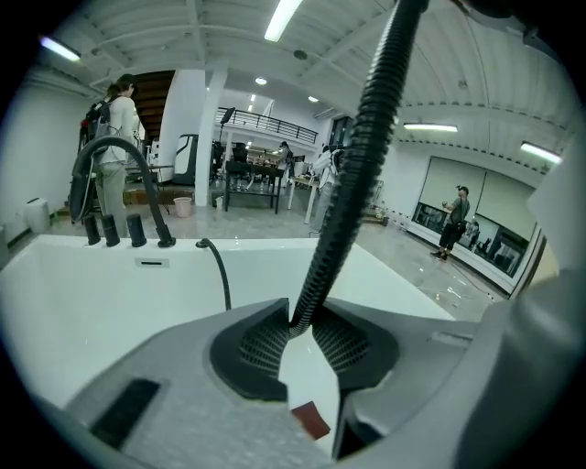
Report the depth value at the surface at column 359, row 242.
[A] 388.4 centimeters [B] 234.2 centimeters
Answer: B
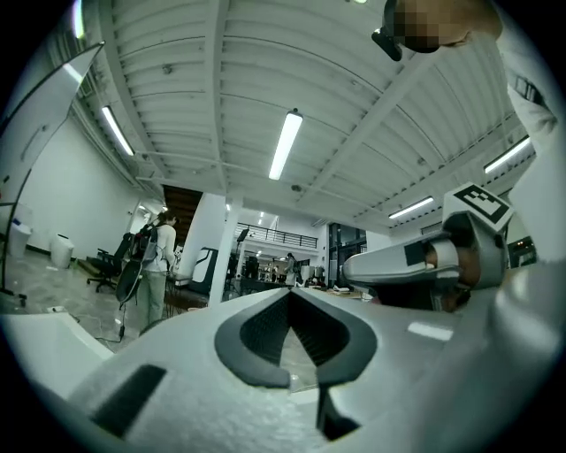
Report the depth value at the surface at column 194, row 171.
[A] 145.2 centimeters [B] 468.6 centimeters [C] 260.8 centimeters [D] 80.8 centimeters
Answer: C
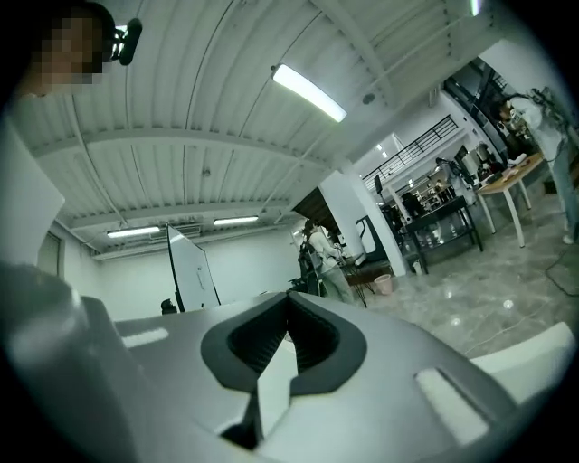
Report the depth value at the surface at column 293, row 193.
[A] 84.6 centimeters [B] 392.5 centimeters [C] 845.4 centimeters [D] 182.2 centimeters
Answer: B
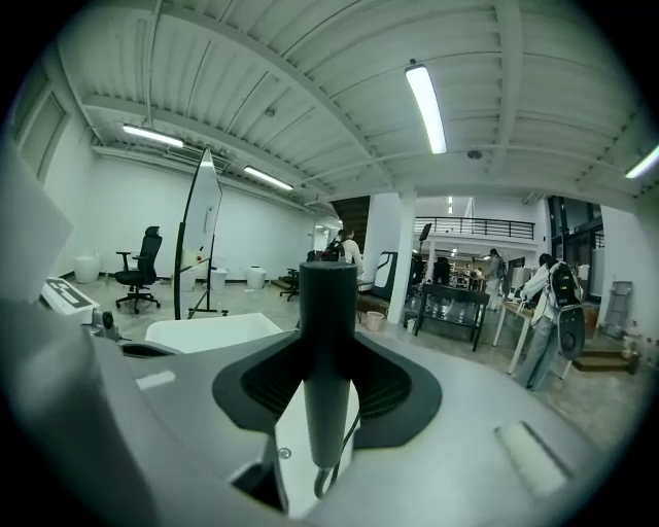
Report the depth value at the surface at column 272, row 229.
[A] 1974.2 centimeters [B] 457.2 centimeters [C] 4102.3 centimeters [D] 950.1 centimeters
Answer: B
